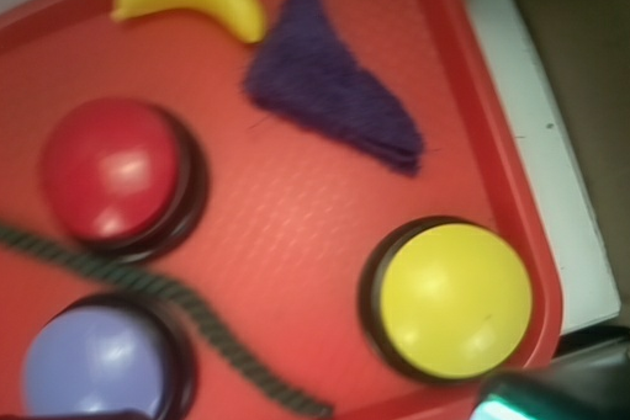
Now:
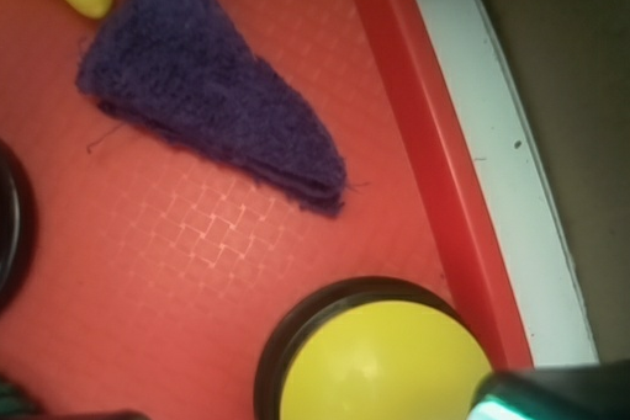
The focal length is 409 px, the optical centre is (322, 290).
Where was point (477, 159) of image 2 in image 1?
[518, 137]
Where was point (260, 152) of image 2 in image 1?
[367, 130]
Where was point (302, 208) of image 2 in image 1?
[391, 170]
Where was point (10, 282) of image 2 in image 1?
[193, 219]
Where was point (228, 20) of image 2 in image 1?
[343, 43]
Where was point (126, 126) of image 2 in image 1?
[271, 115]
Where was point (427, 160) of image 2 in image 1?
[480, 136]
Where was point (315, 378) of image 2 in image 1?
[405, 273]
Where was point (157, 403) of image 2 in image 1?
[289, 303]
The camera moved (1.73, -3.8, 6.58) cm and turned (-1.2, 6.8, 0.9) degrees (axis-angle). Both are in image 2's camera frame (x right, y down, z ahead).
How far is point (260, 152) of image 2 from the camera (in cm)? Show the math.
Match in image 1: (367, 130)
Lens distortion: small
Without the rotation = (367, 130) rotated by (1.2, -6.8, -0.9) degrees = (316, 121)
Parallax in x = 316 - 260 = 56 px
Pixels from centre = 316 - 322 = -6 px
Depth = (focal length * move right - pixels from centre * move ahead) / parallax = (409 * 1.73 - (-6) * 6.58) / 56 = (707.57 - (-39.48)) / 56 = 747.05 / 56 = 13.3 cm
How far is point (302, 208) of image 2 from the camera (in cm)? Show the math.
Match in image 1: (391, 170)
Lens distortion: small
Without the rotation = (391, 170) rotated by (1.2, -6.8, -0.9) degrees = (340, 162)
Parallax in y = 162 - 208 = -46 px
Pixels from centre = 162 - 290 = -128 px
Depth = (focal length * move down - pixels from centre * move ahead) / parallax = (409 * (-3.8) - (-128) * 6.58) / (-46) = (-1554.2 - (-842.24)) / (-46) = -711.96 / (-46) = 15.5 cm
